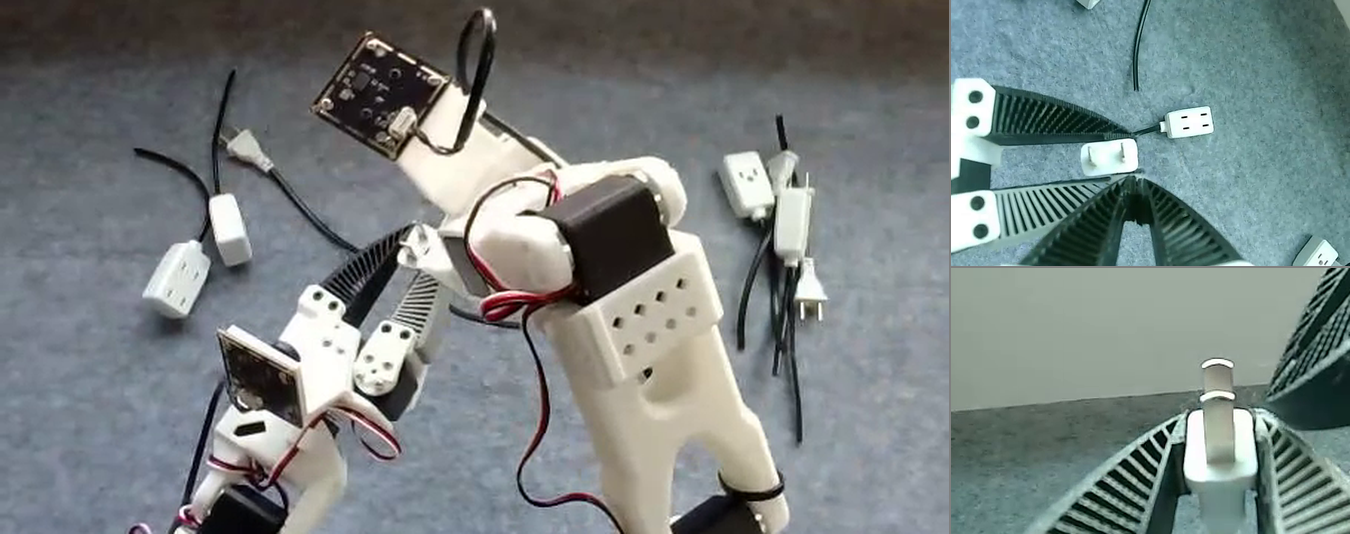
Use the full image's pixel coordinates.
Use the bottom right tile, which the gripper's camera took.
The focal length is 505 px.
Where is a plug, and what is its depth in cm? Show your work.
Location: (1219, 457)
Edges: (1183, 467), (1257, 467)
Apparent span = 1257 - 1183 = 74 px
Physical span ≈ 1.6 cm
Depth = focal length · physical span / apparent span = 505 · 1.6 / 74 = 10.9 cm
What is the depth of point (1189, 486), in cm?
11.0
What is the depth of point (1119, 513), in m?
0.09
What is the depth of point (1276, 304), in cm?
57.9
